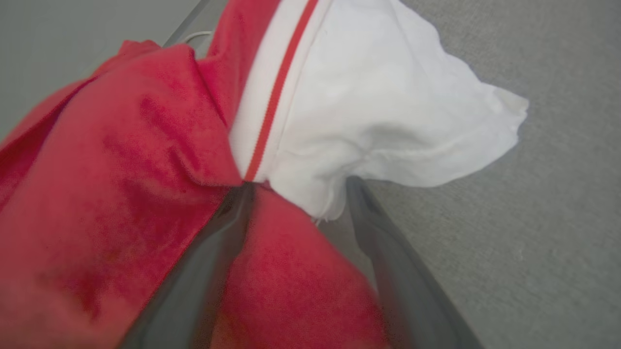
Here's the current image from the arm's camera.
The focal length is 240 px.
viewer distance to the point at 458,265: 119 millimeters
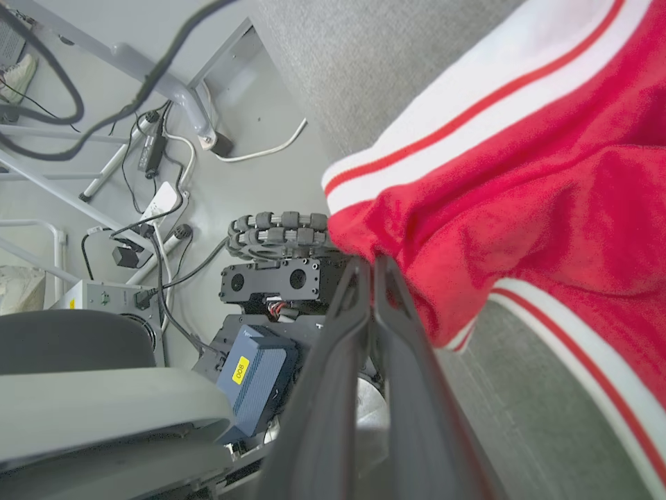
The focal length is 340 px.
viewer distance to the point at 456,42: 137 millimeters
